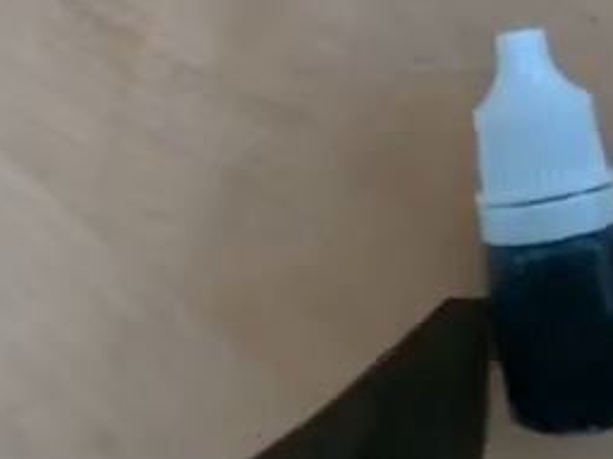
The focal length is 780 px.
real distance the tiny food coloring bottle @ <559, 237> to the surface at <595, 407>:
0.8in.
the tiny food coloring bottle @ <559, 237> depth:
3.5in.
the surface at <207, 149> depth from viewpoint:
4.2in.
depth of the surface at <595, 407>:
3.6in.
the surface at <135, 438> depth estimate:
4.5in.
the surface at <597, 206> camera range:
3.5in.
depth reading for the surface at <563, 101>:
3.5in.
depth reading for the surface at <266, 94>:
4.1in.
